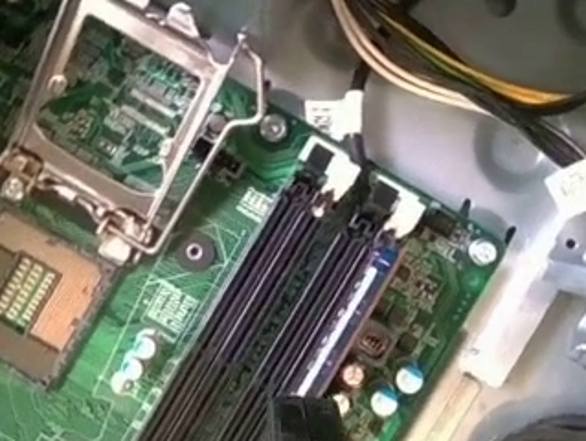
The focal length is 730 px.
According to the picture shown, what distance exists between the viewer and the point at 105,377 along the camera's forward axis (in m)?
0.216

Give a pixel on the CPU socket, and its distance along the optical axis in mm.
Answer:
(33, 296), 213 mm

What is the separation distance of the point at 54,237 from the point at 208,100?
0.065 metres

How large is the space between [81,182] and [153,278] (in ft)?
0.116

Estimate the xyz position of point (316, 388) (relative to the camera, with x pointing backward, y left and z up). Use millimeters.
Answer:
(-204, -6, -47)

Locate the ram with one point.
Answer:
[348, 307]

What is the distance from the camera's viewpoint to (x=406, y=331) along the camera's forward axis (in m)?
0.221

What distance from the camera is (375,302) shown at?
0.198 metres

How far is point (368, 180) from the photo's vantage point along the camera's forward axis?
0.698 feet

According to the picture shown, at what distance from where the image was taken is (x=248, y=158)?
21.6 centimetres

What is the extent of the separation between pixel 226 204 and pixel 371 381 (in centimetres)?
6.7

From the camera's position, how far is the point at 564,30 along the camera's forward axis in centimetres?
23.1

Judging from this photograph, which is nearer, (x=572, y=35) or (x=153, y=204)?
(x=153, y=204)

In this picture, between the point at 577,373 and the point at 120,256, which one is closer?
the point at 120,256

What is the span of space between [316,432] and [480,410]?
11.5 centimetres

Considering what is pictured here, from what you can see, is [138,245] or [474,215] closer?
[138,245]

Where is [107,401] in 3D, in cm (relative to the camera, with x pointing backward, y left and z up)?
(-21.6, 5.6, -5.5)

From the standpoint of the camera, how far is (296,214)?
8.33 inches

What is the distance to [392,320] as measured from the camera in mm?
219
